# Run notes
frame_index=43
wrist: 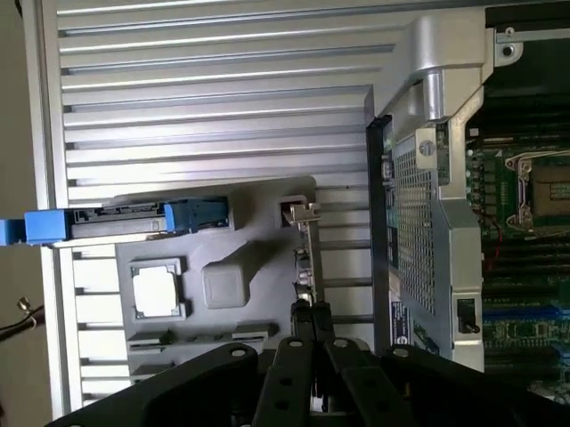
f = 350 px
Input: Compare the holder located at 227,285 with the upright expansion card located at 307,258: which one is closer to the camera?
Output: the holder
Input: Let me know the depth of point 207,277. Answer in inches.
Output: about 8.9 inches
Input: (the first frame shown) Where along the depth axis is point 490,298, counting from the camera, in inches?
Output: about 13.4 inches
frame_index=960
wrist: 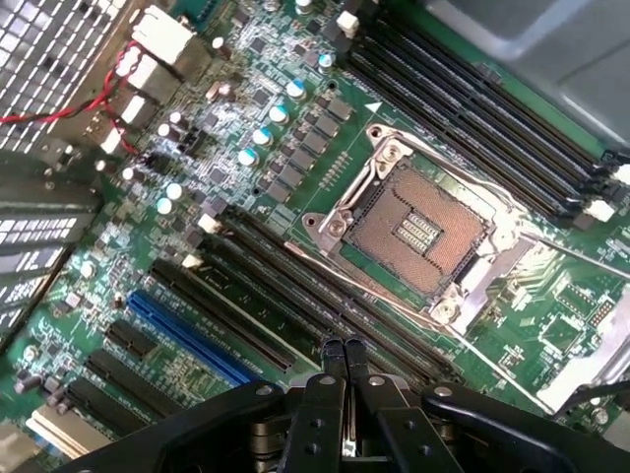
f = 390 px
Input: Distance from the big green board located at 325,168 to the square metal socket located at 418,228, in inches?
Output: about 2.2 inches
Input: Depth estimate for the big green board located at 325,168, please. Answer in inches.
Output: about 7.8 inches
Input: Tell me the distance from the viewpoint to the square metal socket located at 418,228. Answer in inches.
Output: about 7.8 inches
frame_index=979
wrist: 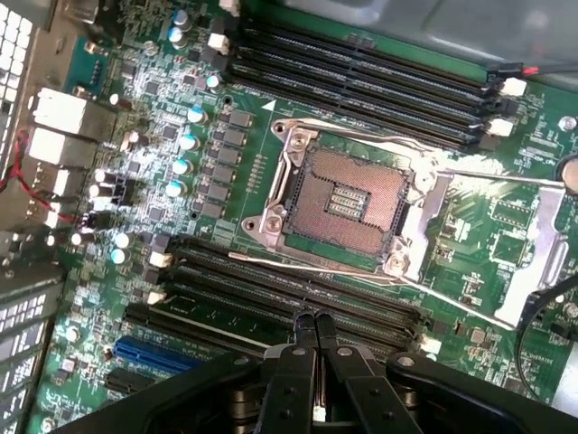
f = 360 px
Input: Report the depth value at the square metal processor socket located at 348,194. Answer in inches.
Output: about 7.6 inches
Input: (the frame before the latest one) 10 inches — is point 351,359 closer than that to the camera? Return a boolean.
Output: true
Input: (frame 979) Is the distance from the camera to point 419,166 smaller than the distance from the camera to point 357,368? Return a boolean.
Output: false
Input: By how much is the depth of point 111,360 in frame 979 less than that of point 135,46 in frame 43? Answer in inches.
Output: 6.3 inches
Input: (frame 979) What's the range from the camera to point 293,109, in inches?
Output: about 7.6 inches
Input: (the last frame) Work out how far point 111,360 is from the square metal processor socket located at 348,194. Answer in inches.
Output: about 6.6 inches
